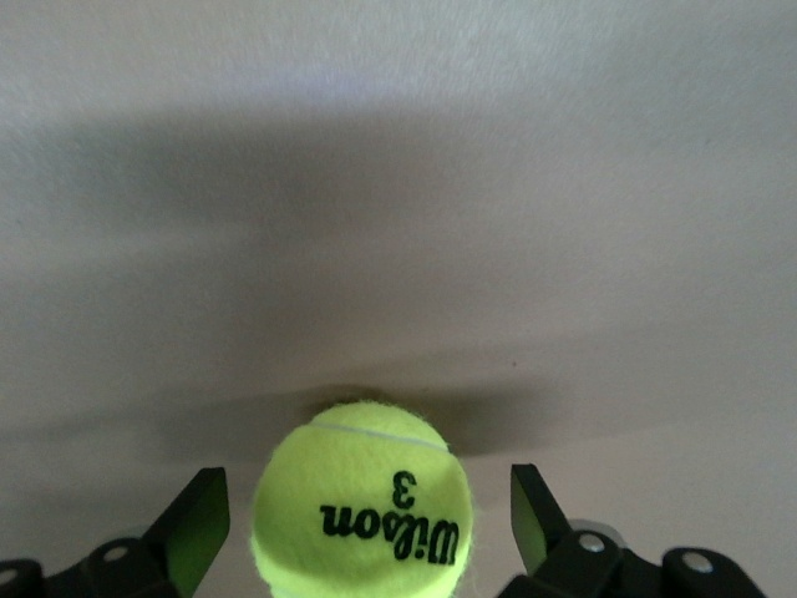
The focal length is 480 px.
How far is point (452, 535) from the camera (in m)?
0.130
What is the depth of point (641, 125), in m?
0.139
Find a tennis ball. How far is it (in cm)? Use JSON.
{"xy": [364, 513], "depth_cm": 12.2}
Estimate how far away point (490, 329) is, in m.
0.161
